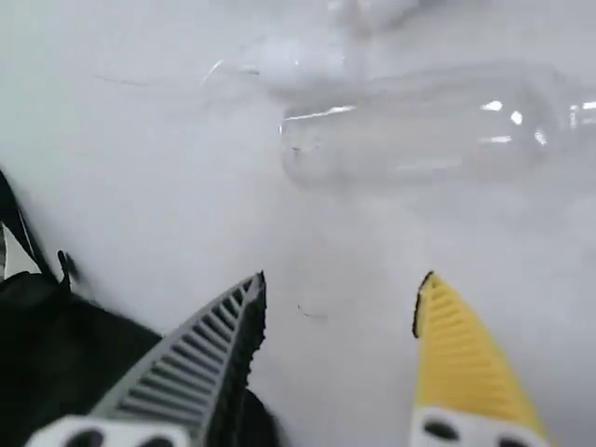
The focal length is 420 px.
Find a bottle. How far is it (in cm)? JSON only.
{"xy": [480, 123], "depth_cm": 16.7}
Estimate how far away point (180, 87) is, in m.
0.25
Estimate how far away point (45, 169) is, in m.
0.38
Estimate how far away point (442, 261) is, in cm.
19.9
